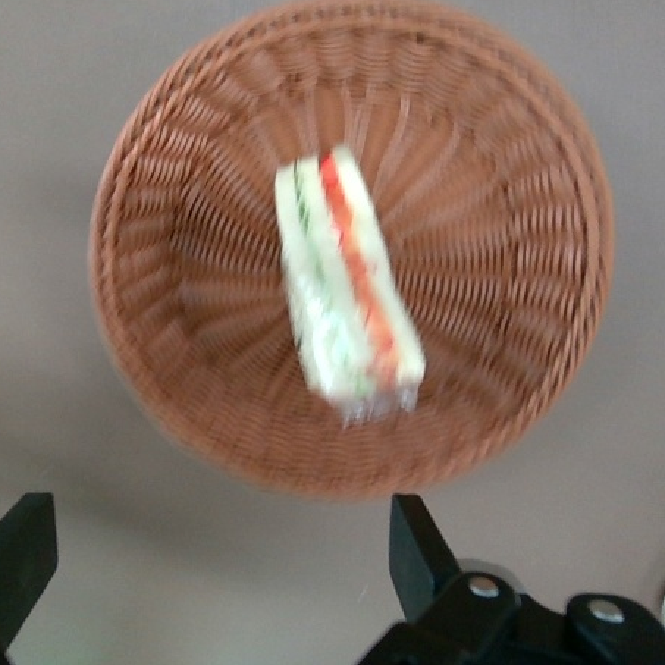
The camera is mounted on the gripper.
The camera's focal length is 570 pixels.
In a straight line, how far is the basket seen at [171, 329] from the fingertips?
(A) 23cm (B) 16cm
A
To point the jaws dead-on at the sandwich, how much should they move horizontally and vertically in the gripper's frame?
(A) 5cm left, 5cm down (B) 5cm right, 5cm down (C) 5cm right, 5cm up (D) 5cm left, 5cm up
C
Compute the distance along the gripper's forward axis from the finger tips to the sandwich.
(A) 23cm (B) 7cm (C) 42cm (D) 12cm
D
